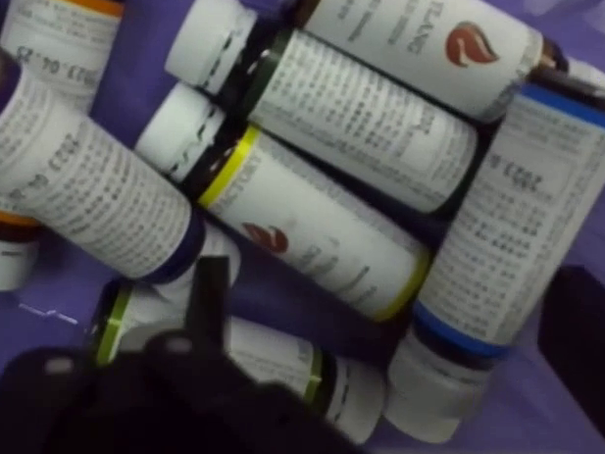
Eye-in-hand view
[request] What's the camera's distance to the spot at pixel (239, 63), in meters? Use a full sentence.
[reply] The range from the camera to the spot at pixel (239, 63) is 0.157 m.
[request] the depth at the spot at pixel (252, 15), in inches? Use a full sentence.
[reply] Along the camera's viewing axis, the spot at pixel (252, 15) is 6.2 in out.
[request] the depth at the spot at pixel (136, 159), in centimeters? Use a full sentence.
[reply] The spot at pixel (136, 159) lies at roughly 15.5 cm from the camera.
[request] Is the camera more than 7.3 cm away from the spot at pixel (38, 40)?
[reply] yes
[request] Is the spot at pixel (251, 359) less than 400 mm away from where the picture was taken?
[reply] yes
